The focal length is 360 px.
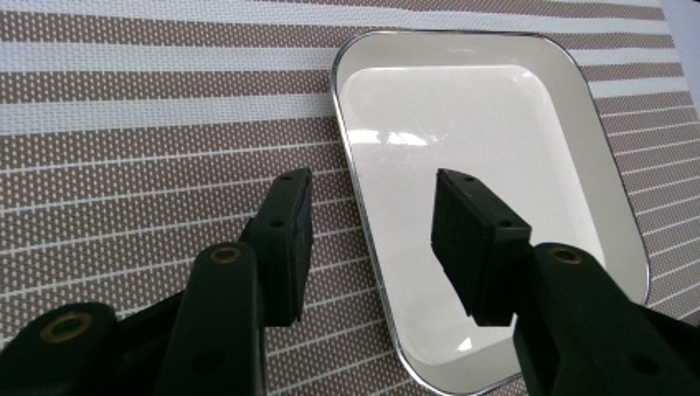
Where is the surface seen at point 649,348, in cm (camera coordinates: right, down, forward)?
(4.4, 2.2, 5.2)

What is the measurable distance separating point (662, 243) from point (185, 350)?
0.267 m

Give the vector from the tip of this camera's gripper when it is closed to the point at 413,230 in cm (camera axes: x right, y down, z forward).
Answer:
(1.7, 1.2, 4.3)

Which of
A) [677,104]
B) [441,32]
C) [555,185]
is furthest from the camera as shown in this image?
[677,104]

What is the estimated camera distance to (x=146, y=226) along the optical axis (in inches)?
4.77

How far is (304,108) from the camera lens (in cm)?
15.2

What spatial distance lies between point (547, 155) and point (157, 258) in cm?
19.2

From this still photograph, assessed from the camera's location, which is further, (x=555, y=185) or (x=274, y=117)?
(x=555, y=185)

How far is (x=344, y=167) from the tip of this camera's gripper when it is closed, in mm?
45

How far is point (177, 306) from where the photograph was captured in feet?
0.234

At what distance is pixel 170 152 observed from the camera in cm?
12.9

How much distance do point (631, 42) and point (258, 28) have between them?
0.258 meters

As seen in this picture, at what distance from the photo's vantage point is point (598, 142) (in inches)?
7.43

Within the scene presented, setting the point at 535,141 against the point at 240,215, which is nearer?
the point at 240,215

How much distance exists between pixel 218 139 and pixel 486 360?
0.459 feet

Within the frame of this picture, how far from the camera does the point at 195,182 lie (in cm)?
13.0

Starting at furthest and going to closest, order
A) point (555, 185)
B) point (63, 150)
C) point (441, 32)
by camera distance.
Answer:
point (555, 185) → point (441, 32) → point (63, 150)

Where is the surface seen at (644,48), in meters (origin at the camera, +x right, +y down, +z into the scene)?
(0.210, -0.107, 0.254)

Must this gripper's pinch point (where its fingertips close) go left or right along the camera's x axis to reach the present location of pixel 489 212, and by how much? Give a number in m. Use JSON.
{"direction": "right", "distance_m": 0.022}

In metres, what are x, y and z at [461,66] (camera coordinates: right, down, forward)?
(0.057, -0.068, 0.184)

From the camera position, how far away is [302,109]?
0.152m

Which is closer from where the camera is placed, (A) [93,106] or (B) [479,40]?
(A) [93,106]

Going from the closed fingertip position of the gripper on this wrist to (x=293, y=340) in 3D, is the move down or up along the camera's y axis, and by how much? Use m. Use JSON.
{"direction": "down", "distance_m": 0.050}

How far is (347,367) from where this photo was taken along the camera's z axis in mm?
134

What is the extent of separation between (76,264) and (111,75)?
0.221 feet

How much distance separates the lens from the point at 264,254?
0.251 feet

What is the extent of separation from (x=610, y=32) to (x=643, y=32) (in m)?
0.039
